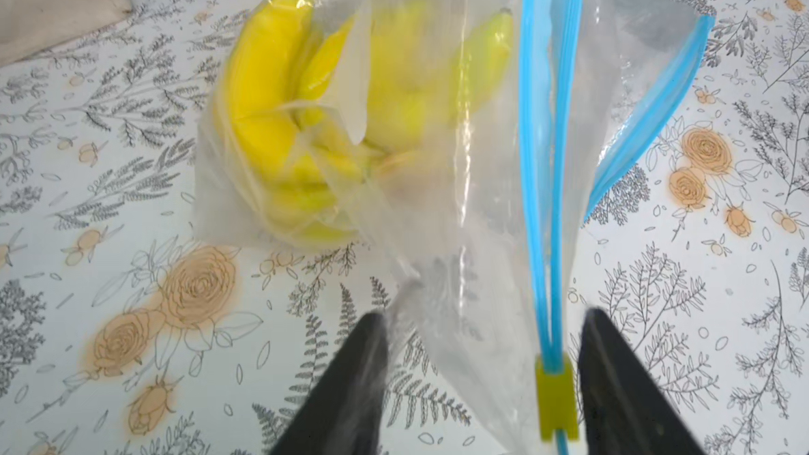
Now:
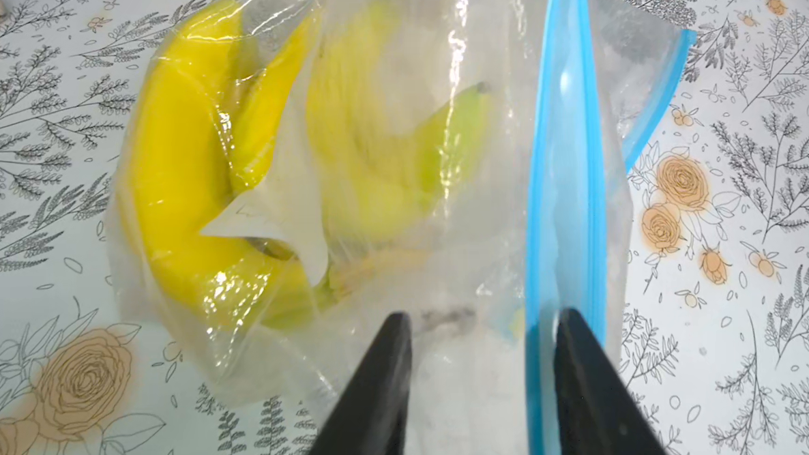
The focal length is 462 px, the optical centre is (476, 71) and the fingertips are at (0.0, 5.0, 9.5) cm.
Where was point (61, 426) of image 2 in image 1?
[182, 317]
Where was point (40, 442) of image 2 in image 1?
[166, 328]
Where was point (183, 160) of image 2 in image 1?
[264, 79]
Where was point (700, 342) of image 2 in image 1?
[727, 284]
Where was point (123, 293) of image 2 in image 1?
[220, 209]
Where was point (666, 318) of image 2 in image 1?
[693, 263]
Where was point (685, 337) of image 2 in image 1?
[711, 279]
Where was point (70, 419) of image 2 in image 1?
[189, 313]
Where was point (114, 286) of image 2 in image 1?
[220, 215]
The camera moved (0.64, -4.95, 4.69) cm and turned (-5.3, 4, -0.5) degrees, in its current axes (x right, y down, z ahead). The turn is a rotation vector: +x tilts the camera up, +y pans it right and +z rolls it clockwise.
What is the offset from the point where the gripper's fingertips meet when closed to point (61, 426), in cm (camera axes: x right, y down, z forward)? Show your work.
Same point in image 1: (182, 317)
Lens distortion: small
With the camera's turn undone = (182, 317) rotated by (5.3, -4, 0.5) degrees = (147, 272)
Disparity in y = 272 − 426 = -154 px
Pixels from centre = 272 − 71 = 201 px
Depth = (focal length × move down − pixels from centre × move ahead) / disparity = (462 × (-4.95) − 201 × 4.69) / (-154) = (-2286.9 − 942.69) / (-154) = -3229.59 / (-154) = 21.0 cm
Right of the camera ≈ -19.0 cm
Down from the camera ≈ 15.2 cm
From the fingertips = (right, down, depth) − fingertips = (-19.0, 15.2, 21.0) − (0.0, 5.0, 9.5) = (-19.0, 10.2, 11.5) cm
Between the fingers? no
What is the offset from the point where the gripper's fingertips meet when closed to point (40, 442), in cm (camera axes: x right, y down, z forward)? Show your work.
Same point in image 1: (166, 328)
Lens distortion: small
With the camera's turn undone = (166, 328) rotated by (5.3, -4, 0.5) degrees = (131, 283)
Disparity in y = 283 − 442 = -159 px
Pixels from centre = 283 − 71 = 212 px
Depth = (focal length × move down − pixels from centre × move ahead) / disparity = (462 × (-4.95) − 212 × 4.69) / (-159) = (-2286.9 − 994.28) / (-159) = -3281.18 / (-159) = 20.6 cm
Right of the camera ≈ -19.6 cm
Down from the camera ≈ 15.6 cm
From the fingertips = (right, down, depth) − fingertips = (-19.6, 15.6, 20.6) − (0.0, 5.0, 9.5) = (-19.6, 10.6, 11.1) cm
Between the fingers? no
